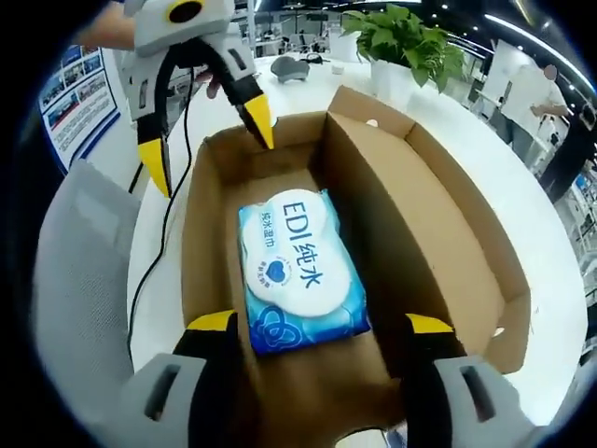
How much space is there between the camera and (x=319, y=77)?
580 mm

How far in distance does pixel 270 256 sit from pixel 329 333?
7.0 centimetres

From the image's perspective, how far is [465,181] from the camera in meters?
0.190

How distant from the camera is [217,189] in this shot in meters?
0.217

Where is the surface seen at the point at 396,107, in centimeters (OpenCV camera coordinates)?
(23.5, -34.1, 44.4)

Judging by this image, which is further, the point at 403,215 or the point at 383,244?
the point at 383,244

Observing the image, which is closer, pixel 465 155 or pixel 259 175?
pixel 259 175

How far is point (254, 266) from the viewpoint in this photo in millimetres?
136

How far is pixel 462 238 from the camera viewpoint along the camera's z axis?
0.154 m

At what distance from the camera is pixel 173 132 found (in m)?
0.373

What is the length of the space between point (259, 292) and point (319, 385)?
106 millimetres

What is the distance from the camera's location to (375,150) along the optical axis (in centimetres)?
17.6

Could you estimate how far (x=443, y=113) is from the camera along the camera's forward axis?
48.7 centimetres

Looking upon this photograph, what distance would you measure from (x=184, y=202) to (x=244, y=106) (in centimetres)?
19.1

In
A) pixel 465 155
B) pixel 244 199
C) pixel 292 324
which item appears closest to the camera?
pixel 292 324

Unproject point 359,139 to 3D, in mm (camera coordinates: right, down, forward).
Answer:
(46, -89, 179)

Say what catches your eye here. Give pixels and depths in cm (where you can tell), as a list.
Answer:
- box (438, 253): 11.9 cm
- white table (521, 196)

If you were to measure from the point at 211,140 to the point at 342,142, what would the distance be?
0.146m
